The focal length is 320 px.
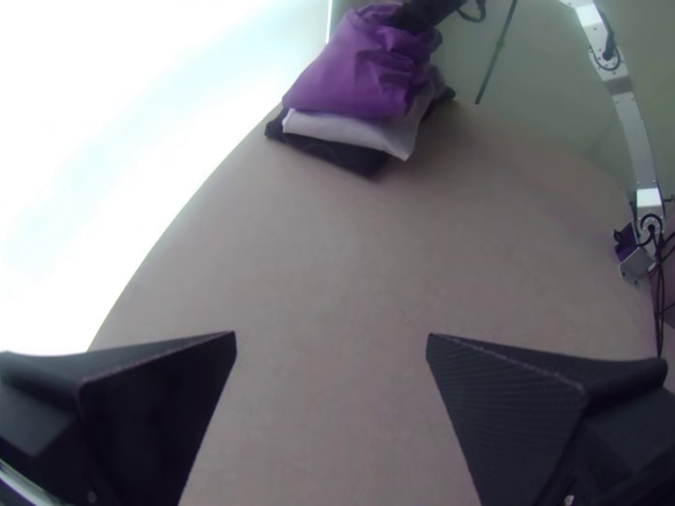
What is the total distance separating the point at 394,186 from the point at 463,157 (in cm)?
15.2

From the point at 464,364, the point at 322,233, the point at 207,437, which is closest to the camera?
the point at 464,364

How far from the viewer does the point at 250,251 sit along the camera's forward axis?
349 mm

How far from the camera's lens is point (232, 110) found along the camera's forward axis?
1.859 feet

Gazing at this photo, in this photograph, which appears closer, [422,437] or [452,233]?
[422,437]

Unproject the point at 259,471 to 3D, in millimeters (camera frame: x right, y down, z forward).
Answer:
(-67, 191, 230)

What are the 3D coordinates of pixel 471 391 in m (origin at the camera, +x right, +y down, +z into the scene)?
(0.037, 0.038, 0.079)

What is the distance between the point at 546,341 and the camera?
1.043 ft

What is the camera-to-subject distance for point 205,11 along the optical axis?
381 millimetres

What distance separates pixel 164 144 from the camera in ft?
1.44

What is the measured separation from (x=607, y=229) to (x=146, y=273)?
2.384 feet

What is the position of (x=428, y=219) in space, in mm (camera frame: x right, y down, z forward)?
(115, -42, 397)

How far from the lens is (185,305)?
1.008 ft

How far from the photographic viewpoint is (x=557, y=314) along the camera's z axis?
33.9cm

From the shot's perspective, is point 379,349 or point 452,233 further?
point 452,233

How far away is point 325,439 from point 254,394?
7.6 centimetres

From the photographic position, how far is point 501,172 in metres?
0.47

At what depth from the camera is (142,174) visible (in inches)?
16.30

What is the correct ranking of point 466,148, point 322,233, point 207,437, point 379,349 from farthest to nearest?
point 466,148 > point 322,233 > point 379,349 > point 207,437

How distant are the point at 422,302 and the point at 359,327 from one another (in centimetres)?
7.5

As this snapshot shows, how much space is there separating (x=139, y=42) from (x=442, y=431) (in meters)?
0.58

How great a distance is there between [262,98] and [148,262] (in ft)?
1.59

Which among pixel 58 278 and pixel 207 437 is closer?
pixel 207 437
